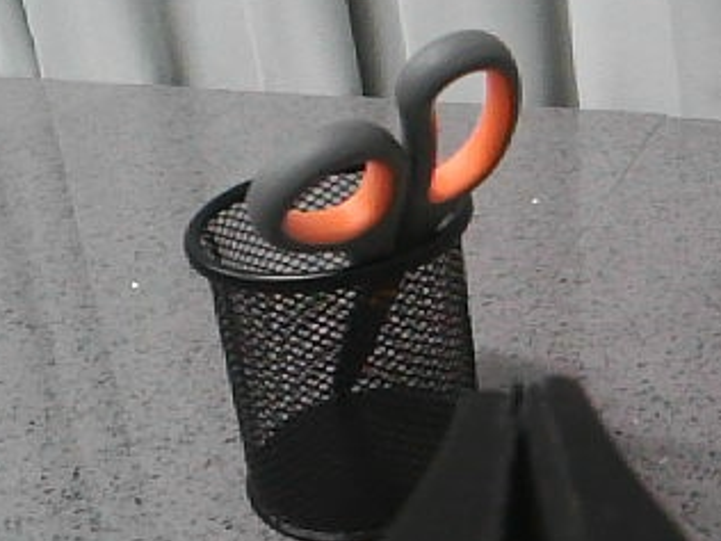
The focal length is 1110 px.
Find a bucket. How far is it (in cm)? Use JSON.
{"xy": [345, 366], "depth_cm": 32.8}
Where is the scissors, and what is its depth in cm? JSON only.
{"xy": [402, 147], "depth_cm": 28.8}
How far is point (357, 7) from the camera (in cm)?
75.7
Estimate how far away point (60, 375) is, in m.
0.458
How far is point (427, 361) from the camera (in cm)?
34.2
